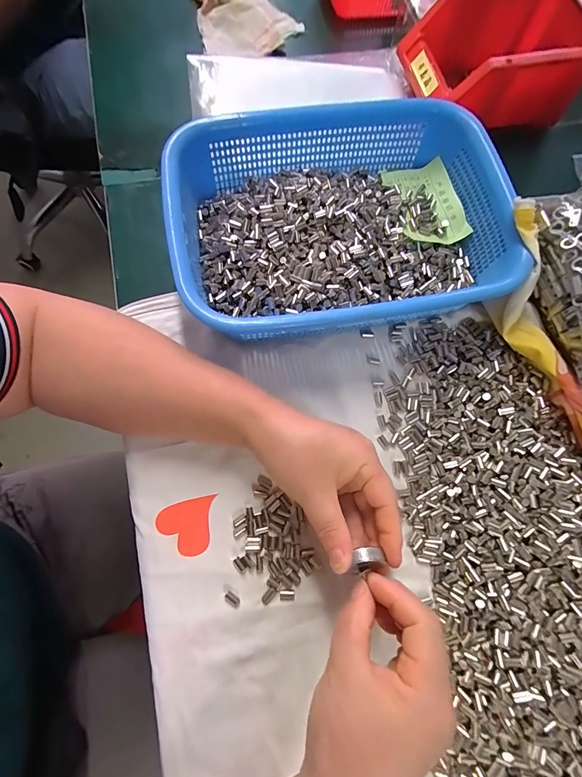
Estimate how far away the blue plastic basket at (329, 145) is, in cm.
32.4
